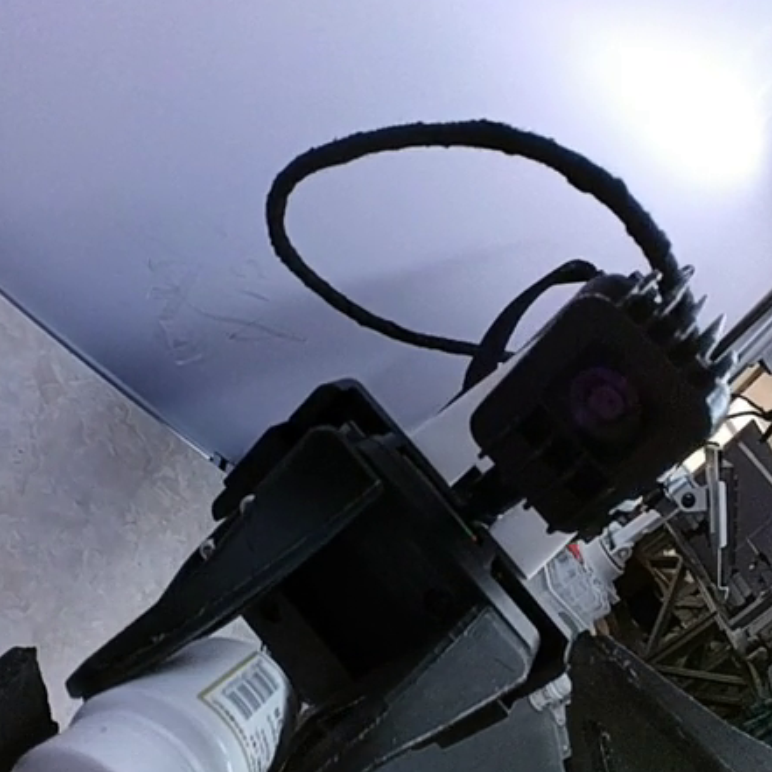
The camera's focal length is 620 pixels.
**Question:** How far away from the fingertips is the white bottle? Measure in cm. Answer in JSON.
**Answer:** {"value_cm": 2.0}

